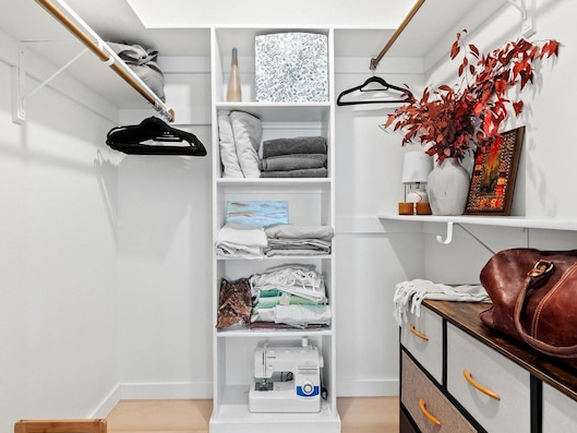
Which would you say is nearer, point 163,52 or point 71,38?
point 71,38

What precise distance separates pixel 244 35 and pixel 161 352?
1.94 metres

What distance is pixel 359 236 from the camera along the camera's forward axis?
2574 millimetres

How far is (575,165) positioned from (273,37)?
5.02 ft

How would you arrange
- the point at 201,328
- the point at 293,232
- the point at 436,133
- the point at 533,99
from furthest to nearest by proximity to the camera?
the point at 201,328 → the point at 293,232 → the point at 436,133 → the point at 533,99

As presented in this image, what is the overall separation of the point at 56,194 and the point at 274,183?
1.06 metres

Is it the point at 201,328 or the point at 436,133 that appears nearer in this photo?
the point at 436,133

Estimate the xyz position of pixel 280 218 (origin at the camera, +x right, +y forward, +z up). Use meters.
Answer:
(-0.05, 2.47, -0.01)

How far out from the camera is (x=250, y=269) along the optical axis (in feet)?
8.22

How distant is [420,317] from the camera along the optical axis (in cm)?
154

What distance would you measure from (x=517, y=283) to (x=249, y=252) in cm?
132

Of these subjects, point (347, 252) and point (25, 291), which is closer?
point (25, 291)

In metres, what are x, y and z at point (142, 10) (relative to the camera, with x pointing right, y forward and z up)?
(-0.85, 2.34, 1.20)

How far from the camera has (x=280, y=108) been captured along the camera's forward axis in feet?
7.13

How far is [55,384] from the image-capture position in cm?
177

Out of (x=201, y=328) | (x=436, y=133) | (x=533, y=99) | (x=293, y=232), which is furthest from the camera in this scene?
(x=201, y=328)

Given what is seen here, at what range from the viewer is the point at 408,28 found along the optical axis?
2153mm

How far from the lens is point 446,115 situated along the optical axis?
173 cm

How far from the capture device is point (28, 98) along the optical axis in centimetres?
162

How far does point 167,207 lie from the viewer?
2520mm

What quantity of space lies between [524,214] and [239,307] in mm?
1391

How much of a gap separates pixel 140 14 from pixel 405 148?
1.77 metres

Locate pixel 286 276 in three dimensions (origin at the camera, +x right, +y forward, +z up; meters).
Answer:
(-0.01, 2.29, -0.34)
